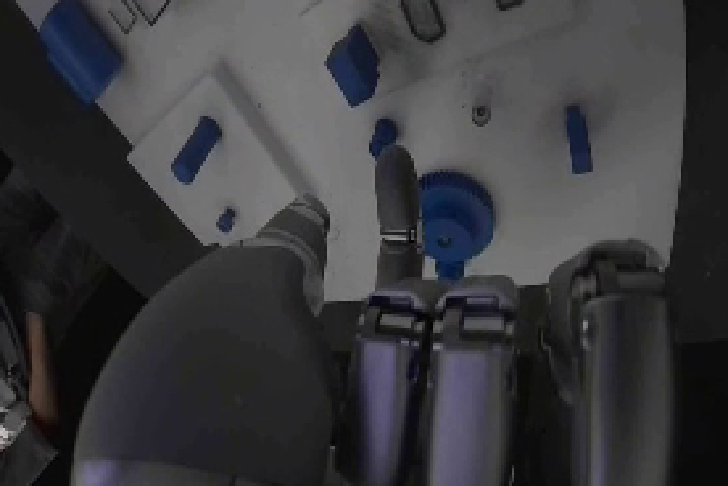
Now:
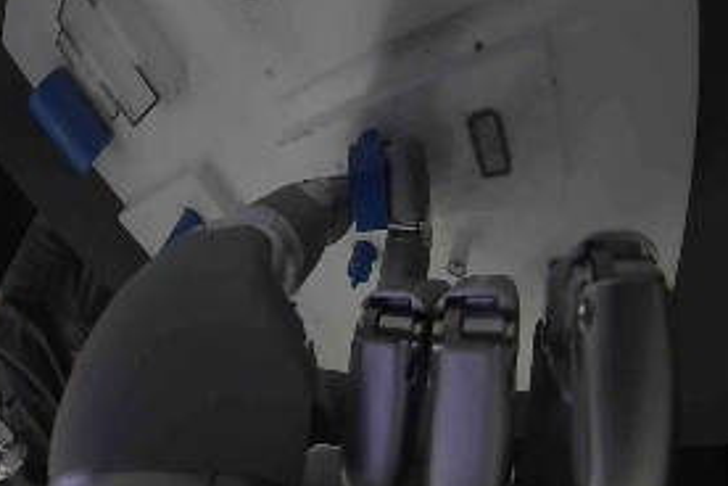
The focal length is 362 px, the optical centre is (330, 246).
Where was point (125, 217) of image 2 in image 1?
[133, 155]
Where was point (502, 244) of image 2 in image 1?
[520, 93]
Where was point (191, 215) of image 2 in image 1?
[206, 124]
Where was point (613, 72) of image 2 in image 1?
out of view
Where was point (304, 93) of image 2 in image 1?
out of view
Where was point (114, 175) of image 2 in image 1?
[123, 109]
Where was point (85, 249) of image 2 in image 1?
[88, 220]
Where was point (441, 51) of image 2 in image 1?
out of view
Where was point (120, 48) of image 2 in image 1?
out of view
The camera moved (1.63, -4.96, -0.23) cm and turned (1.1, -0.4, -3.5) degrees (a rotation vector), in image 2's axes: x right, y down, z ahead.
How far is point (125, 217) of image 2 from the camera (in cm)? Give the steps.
Match in image 1: (133, 155)
Lens distortion: too large to triangulate
Estimated depth: about 28.7 cm
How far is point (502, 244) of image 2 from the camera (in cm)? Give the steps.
Match in image 1: (520, 93)
Lens distortion: too large to triangulate
Estimated depth: about 15.8 cm
